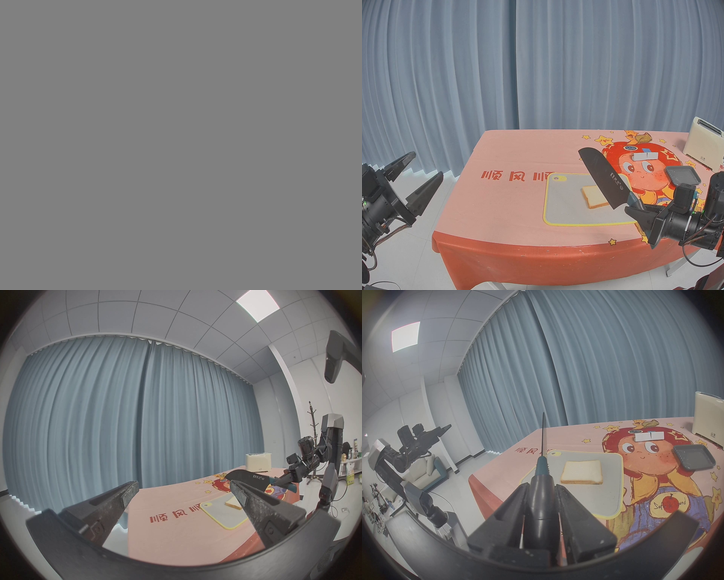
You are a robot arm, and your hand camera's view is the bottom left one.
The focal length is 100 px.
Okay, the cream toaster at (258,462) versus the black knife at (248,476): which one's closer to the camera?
Looks like the black knife.

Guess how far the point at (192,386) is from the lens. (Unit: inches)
About 59.1 inches.

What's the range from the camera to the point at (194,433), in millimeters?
Looks like 1393 millimeters.

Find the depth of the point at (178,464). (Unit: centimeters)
Approximately 122.5 centimeters.

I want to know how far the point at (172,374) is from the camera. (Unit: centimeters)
Roughly 137.5 centimeters from the viewpoint.

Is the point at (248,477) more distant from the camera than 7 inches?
Yes.

